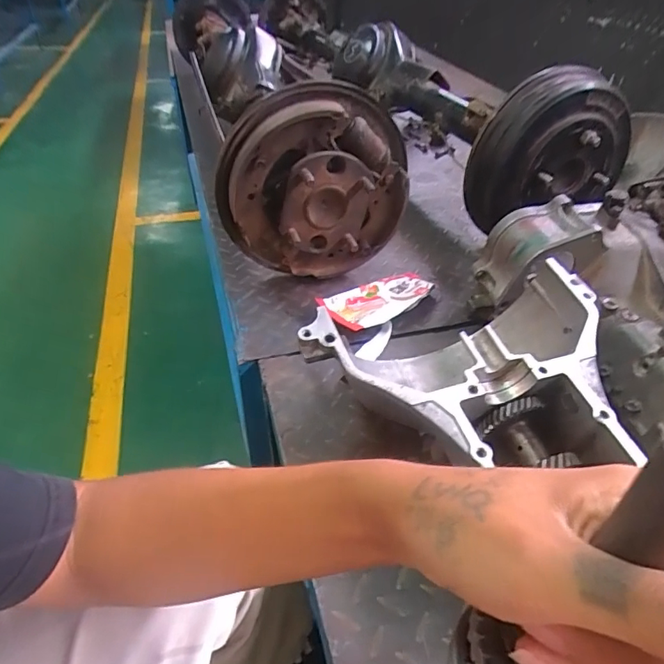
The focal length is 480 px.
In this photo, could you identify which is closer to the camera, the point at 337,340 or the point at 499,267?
the point at 337,340

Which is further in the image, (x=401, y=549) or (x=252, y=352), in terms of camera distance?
(x=252, y=352)

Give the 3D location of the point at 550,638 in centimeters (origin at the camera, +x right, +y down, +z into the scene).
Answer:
(7.1, 9.9, 15.5)

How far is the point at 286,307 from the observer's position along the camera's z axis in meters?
0.698

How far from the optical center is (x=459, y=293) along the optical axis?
0.734 metres

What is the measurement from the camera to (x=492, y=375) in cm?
44.7

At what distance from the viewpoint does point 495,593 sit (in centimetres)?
15.3

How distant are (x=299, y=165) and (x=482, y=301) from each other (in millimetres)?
298

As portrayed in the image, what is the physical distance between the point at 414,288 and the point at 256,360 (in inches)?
10.29

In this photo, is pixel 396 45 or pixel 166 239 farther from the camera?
pixel 166 239

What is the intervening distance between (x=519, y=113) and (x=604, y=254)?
25.1cm

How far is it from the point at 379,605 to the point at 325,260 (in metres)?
0.474

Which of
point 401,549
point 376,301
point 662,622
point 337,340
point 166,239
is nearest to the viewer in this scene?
point 662,622

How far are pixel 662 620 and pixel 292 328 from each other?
0.557 m

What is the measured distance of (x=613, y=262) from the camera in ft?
1.940

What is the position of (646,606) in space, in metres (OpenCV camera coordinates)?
(0.082, 0.071, 0.125)

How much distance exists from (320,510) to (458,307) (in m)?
0.514

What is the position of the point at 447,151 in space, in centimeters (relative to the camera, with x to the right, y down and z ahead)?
(30.2, -47.2, 125.8)

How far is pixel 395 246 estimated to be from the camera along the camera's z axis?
843 millimetres

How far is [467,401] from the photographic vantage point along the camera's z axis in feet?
1.329

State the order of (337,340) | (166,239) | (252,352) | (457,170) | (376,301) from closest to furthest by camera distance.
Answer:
1. (337,340)
2. (252,352)
3. (376,301)
4. (457,170)
5. (166,239)

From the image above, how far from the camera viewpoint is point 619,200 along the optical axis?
57.9cm

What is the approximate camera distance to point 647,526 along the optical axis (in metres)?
0.130
